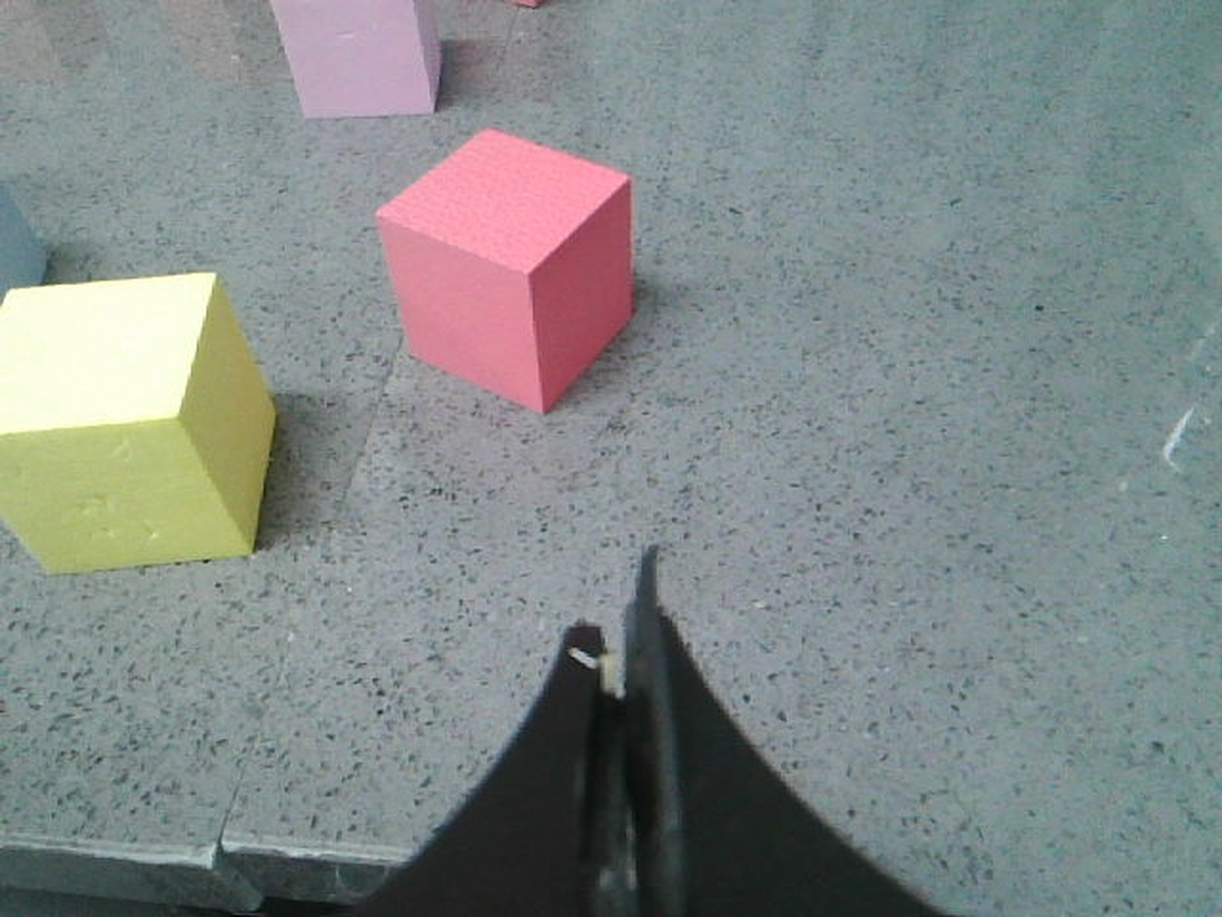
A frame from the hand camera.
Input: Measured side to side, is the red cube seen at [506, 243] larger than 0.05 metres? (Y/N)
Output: Y
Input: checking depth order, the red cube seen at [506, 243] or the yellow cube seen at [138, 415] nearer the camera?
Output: the yellow cube
